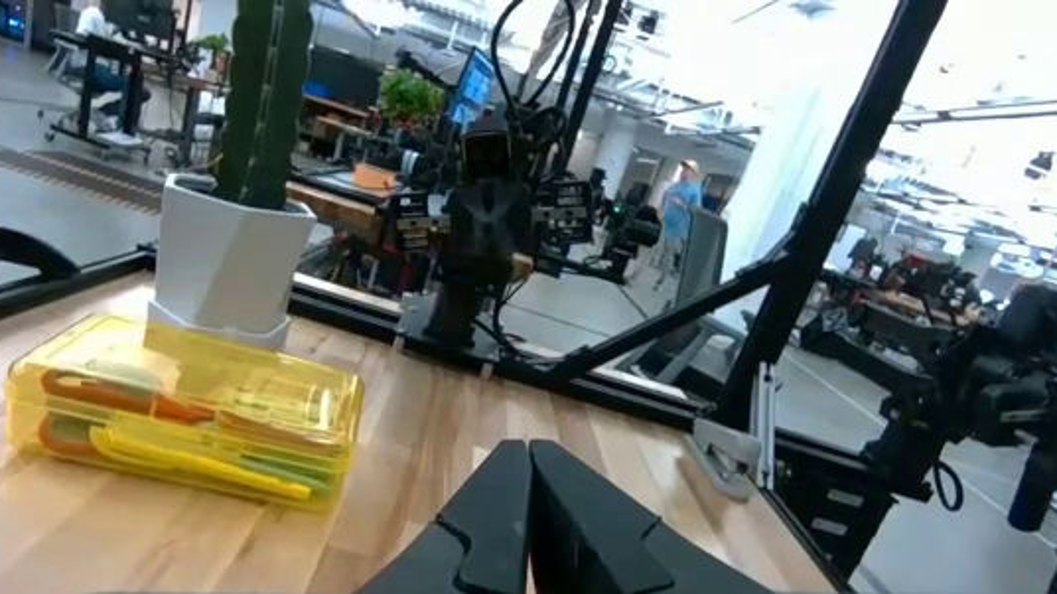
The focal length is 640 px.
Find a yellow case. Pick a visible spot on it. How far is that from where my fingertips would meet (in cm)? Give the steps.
Where the fingertips would meet: pixel (538, 472), depth ≈ 11.0 cm
Yellow case: pixel (152, 401), depth ≈ 38.0 cm
Ahead = object depth - fingertip depth = 38.0 - 11.0 = 27.0 cm
Right of the fingertips ≈ -20.5 cm
Down from the fingertips ≈ 0.5 cm
Straight-line distance = sqrt(ahead^2 + right^2 + down^2) = sqrt(27.0^2 + (-20.5)^2 + 0.5^2) = 33.9 cm
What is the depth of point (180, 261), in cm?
55.9
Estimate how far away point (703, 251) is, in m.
2.440
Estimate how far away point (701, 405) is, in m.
0.835
